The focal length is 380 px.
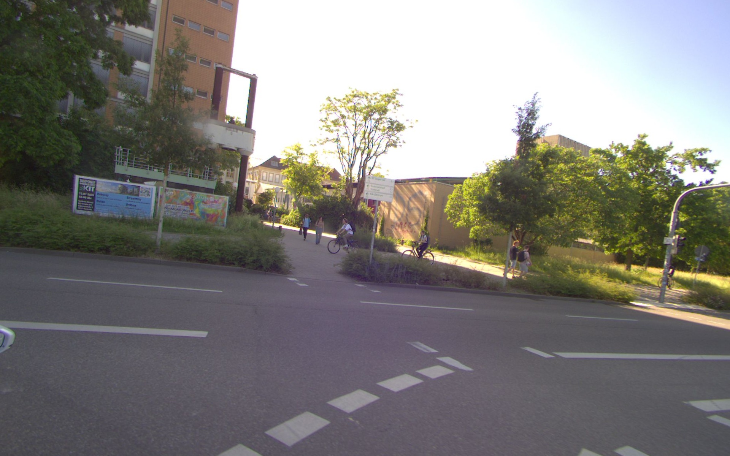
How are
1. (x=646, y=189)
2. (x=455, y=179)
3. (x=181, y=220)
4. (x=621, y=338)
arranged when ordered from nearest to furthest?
(x=621, y=338) < (x=181, y=220) < (x=646, y=189) < (x=455, y=179)

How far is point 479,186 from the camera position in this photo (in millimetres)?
23641

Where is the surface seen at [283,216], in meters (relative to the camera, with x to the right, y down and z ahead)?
(-11.42, -2.96, 51.67)

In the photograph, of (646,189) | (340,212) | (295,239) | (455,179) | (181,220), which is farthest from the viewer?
(455,179)

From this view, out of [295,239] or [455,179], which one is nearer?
[295,239]

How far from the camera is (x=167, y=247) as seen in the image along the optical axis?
10806 millimetres

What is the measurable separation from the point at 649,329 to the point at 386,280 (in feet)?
23.9

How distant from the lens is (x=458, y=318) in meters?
8.18

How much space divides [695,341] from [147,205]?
21481 millimetres

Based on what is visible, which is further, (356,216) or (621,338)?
(356,216)

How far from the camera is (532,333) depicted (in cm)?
760

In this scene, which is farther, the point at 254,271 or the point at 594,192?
the point at 594,192

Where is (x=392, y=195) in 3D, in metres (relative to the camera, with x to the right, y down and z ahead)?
(0.85, -1.36, 12.54)

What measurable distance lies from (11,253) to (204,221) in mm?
10730

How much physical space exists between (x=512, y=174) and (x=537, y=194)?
3.67ft

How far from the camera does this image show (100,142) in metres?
24.7

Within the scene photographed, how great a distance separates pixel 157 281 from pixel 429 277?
827cm

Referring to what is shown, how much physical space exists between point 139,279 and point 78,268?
1.66 metres

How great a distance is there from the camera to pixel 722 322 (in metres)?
13.7

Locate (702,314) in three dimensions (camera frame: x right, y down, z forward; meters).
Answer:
(14.01, 3.09, 15.67)

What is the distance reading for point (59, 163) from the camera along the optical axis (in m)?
19.9

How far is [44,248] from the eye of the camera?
9642 millimetres

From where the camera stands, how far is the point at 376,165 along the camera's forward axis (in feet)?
155
